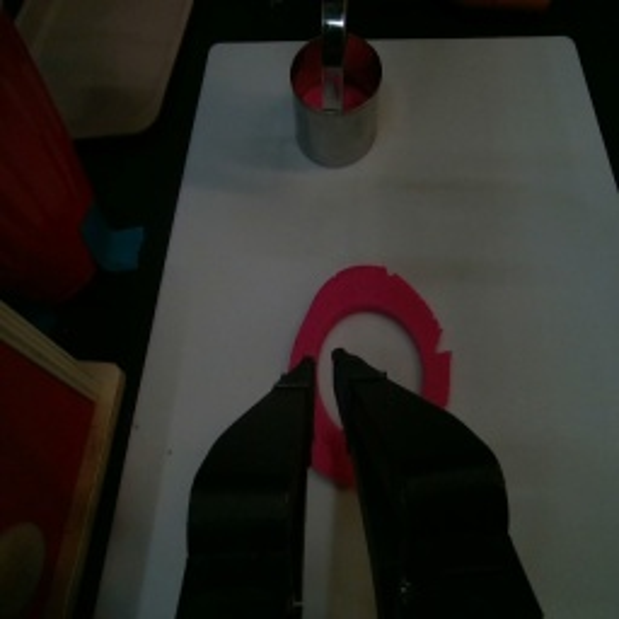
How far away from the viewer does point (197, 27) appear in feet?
1.006

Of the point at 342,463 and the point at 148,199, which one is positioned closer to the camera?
the point at 342,463

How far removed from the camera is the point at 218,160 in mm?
252

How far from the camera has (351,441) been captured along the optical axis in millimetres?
124

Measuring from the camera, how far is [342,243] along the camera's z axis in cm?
22.3

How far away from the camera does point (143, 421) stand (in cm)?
19.7

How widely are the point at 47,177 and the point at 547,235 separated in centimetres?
27.5

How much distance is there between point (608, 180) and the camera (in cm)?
23.0

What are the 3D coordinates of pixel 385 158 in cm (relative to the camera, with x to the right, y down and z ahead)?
(4.9, -7.4, 24.5)

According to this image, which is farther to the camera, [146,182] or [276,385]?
[146,182]

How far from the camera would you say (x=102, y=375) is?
0.193m

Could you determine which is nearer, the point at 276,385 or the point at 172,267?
the point at 276,385

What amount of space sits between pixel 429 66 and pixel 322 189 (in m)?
0.115

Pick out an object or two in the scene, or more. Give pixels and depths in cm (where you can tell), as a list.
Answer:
- red dough ring [375, 286]
- white cutting board [482, 218]: 22.6 cm

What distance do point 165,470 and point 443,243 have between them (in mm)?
179

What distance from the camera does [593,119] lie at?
24.6 cm

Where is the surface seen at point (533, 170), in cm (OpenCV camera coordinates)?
(14.1, -6.6, 23.6)

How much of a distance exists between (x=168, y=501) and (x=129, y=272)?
10.8cm
